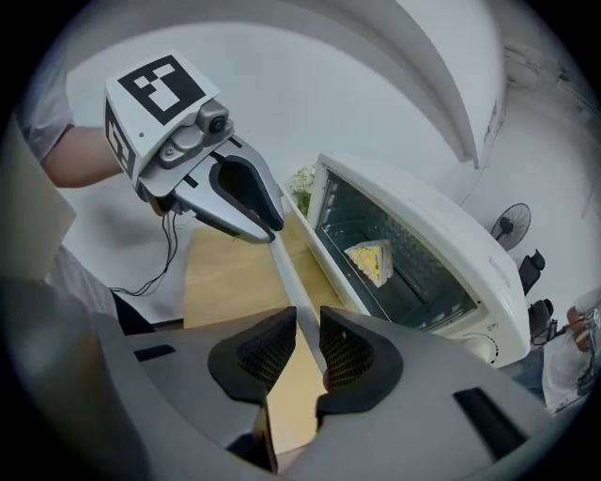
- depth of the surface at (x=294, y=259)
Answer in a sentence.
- The surface at (x=294, y=259) sits about 39.9 cm away.
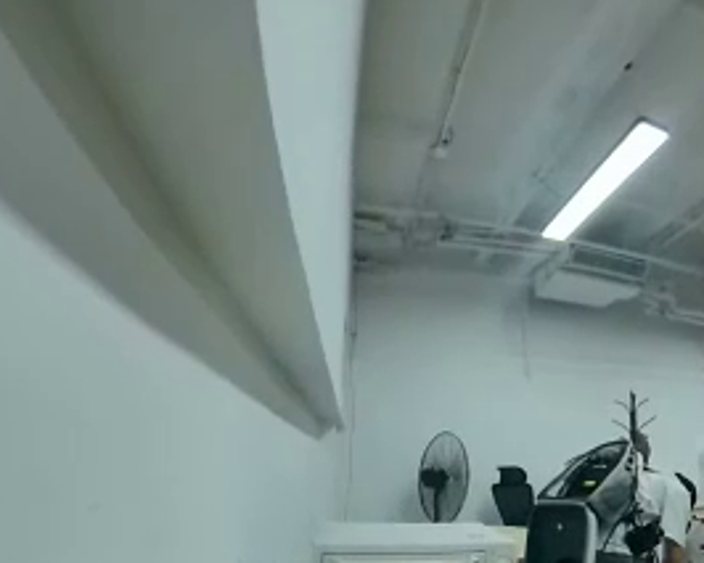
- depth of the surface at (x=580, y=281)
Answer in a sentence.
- The surface at (x=580, y=281) sits about 339.0 cm away.
